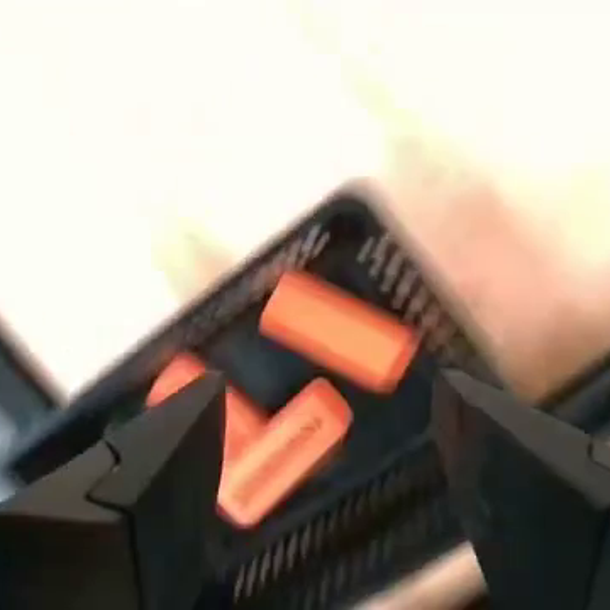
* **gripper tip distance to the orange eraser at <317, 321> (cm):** 7.6
